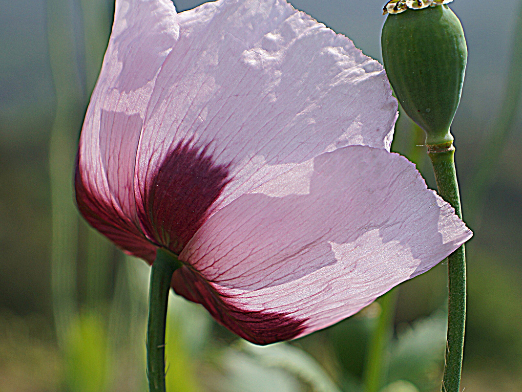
Please report the distance between the lens and the pink poppy flower.
Answer: 210 mm
how wide the pink poppy flower is?
Answer: 82 mm
Whats the length of the poppy petal near 321,244
Answer: 59 mm
